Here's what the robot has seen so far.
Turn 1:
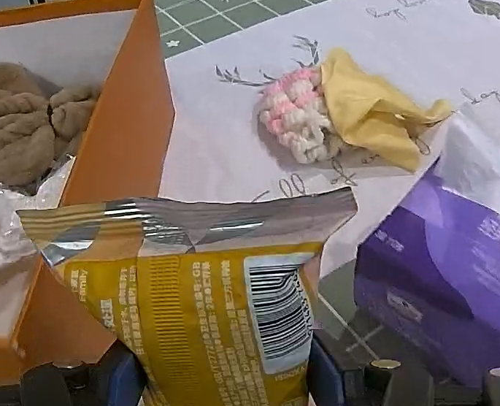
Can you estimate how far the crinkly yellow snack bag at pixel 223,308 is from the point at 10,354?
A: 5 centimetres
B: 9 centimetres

B

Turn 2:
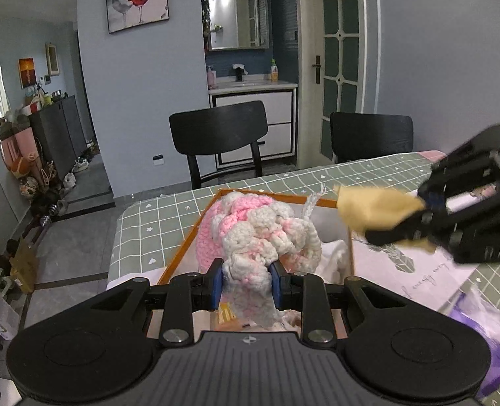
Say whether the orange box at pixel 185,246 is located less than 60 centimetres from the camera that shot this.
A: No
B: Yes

B

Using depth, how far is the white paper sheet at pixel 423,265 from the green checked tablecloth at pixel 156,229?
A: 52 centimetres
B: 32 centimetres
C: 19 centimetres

A

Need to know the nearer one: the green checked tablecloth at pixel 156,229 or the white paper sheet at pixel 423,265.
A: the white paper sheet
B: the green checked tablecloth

A

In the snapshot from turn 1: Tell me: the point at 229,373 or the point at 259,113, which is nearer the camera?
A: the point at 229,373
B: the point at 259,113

A

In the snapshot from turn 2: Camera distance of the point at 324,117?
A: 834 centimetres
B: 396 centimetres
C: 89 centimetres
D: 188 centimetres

D

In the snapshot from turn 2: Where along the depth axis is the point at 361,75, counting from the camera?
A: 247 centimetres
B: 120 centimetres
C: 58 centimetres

B

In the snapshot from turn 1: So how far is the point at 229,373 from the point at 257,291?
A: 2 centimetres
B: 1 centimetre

A

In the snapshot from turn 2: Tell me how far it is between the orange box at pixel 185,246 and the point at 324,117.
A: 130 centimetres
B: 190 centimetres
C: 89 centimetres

B

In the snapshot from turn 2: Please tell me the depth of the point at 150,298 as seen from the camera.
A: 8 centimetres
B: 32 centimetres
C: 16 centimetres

A

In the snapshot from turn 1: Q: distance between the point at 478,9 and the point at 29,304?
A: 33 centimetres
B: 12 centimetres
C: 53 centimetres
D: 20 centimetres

C

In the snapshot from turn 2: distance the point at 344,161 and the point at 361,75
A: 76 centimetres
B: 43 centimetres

A

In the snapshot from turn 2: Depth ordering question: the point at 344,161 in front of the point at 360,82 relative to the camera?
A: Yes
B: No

A

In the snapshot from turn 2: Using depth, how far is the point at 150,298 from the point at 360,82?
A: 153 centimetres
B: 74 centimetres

A

